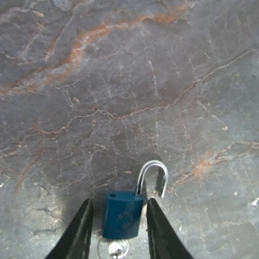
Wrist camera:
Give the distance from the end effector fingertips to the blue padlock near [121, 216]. 0.6 cm
